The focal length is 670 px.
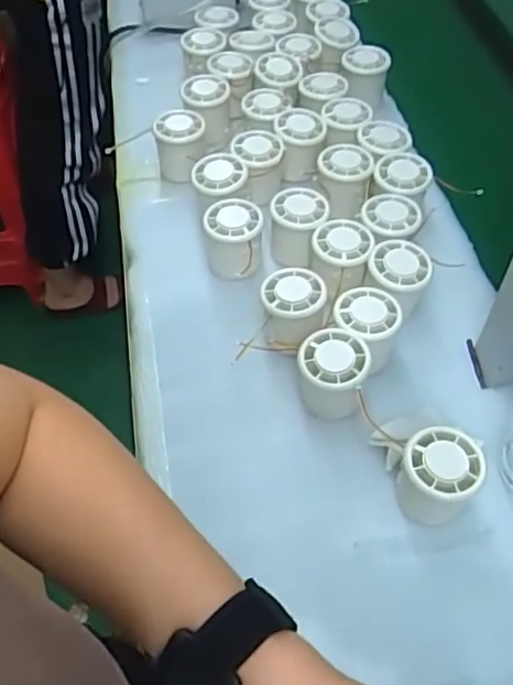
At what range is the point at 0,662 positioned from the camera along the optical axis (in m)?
0.169

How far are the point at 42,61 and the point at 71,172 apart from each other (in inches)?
8.47

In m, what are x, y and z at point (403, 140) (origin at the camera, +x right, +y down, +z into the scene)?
(0.151, -0.207, 0.687)

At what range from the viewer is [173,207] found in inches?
28.11

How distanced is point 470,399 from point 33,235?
48.04 inches

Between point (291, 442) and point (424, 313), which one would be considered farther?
point (424, 313)

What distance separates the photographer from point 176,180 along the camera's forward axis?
74.4 cm

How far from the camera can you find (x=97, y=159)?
1.390 m

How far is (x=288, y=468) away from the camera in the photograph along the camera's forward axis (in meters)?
0.529

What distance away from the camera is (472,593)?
18.21 inches

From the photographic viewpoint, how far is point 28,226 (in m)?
1.510

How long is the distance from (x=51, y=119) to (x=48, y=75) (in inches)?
3.35

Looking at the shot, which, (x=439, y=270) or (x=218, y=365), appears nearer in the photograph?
(x=218, y=365)

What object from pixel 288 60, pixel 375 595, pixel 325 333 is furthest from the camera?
pixel 288 60

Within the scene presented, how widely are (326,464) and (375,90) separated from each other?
49.8cm

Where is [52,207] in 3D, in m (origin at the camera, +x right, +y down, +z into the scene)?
(-0.451, -0.298, 1.475)

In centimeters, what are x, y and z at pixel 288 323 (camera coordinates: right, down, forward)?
(2.8, -1.6, 56.5)

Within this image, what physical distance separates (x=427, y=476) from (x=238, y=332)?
200 millimetres

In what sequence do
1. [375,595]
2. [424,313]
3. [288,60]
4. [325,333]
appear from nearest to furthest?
[375,595] → [325,333] → [424,313] → [288,60]

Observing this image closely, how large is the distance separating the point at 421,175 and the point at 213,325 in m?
0.259

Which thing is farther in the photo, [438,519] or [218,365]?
[218,365]

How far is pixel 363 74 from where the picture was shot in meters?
0.791

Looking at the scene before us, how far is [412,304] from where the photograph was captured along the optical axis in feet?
2.001
